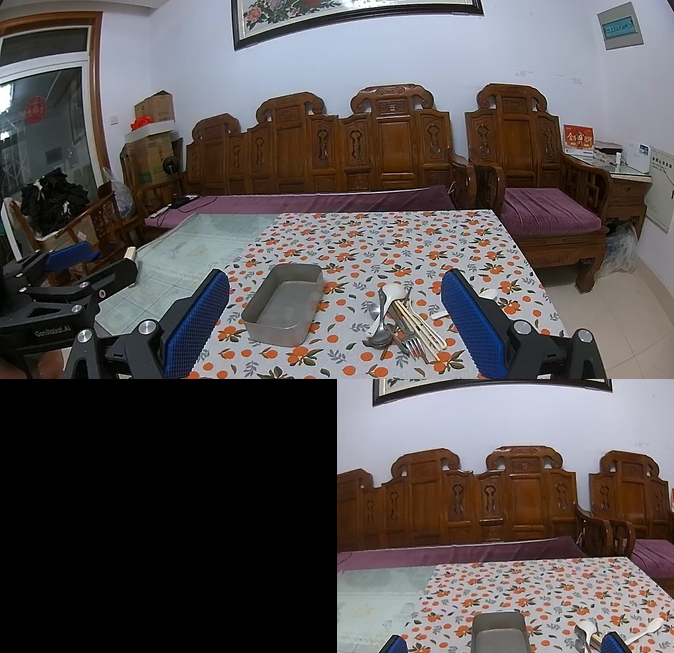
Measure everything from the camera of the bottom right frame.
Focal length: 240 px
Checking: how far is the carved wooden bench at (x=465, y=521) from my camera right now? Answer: 1.62 m.
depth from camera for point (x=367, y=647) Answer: 0.47 m.
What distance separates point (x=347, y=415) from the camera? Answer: 1.58 m.
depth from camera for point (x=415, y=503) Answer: 1.64 m.
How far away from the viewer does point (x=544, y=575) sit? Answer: 0.85 m.
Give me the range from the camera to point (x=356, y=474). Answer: 1.65 m.
